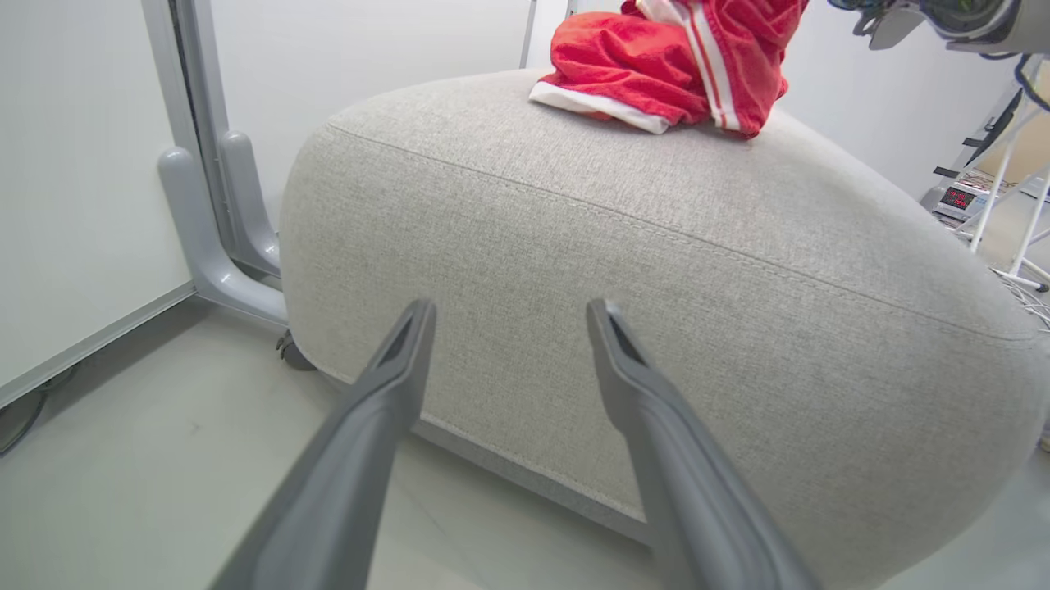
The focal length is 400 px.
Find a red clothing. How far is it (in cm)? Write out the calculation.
Location: (655, 65)
Edge pixels: (554, 69), (781, 69)
Span in the image = 781 - 554 = 227 px
Actual span ≈ 17.1 cm
Distance = focal length * actual span / span in the image = 400 * 17.1 / 227 = 30.1 cm
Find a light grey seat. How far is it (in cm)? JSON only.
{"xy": [655, 287], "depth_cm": 22.5}
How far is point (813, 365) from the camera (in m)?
0.21
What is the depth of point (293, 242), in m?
0.32
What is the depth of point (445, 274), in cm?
26.4
